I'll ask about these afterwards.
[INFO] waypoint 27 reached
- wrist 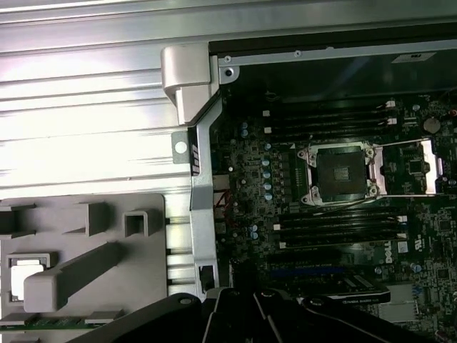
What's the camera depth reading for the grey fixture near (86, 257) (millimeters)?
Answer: ~291mm
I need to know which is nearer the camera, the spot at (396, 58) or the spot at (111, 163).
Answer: The spot at (396, 58)
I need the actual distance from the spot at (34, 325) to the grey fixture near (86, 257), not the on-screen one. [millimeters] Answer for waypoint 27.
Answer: ~143mm
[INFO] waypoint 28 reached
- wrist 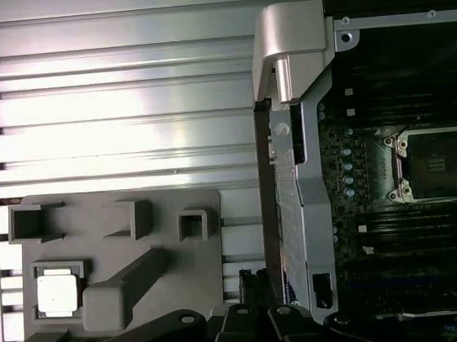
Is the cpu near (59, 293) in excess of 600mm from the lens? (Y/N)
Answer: N
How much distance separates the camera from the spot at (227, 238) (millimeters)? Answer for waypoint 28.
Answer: ~357mm
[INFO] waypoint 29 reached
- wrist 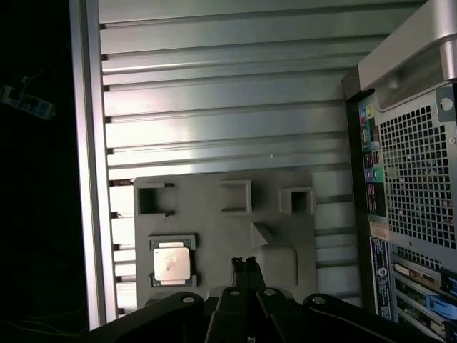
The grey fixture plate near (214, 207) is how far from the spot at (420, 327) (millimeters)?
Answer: ~242mm
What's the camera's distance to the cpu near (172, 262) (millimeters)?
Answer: ~327mm
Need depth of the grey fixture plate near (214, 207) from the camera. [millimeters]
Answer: ~342mm
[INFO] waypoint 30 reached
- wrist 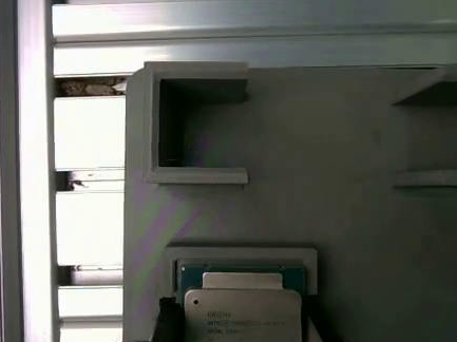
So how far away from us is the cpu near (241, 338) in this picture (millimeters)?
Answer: ~148mm
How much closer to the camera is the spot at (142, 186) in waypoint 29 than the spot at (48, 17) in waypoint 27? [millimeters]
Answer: 72mm
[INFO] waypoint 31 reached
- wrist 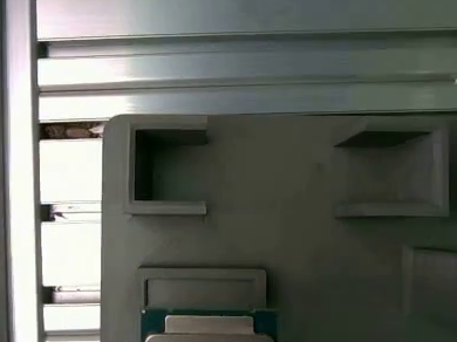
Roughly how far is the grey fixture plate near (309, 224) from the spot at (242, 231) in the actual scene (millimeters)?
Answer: ~32mm
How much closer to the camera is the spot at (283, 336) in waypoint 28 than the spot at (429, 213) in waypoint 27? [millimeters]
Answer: 243mm
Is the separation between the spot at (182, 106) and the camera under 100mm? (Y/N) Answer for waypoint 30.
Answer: N
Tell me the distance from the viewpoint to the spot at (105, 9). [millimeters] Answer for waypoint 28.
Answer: ~373mm
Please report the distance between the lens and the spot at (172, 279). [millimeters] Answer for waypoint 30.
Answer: ~156mm
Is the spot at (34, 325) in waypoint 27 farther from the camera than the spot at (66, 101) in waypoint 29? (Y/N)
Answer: N
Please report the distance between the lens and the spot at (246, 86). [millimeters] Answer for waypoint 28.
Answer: ~361mm
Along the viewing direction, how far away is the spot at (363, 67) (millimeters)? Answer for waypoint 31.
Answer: ~236mm
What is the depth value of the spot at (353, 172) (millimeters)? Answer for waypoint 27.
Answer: ~342mm
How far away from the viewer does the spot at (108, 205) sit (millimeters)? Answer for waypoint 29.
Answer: ~352mm
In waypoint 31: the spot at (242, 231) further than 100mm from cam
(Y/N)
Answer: Y
